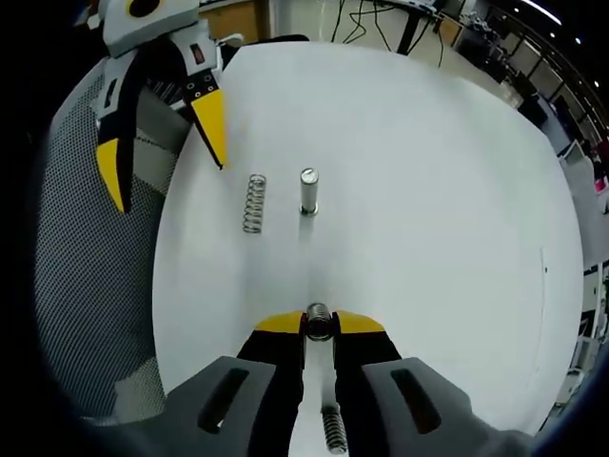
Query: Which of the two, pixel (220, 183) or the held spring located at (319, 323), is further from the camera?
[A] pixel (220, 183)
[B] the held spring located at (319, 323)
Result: A
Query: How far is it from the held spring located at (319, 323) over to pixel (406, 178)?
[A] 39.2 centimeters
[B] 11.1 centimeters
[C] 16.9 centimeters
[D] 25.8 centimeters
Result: C
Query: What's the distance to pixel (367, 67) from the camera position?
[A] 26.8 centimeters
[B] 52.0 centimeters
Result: A
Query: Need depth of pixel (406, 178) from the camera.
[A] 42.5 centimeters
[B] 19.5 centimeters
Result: B
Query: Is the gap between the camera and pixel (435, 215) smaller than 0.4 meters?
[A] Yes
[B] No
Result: A
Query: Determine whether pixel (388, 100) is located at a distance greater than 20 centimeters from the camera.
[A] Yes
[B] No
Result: A
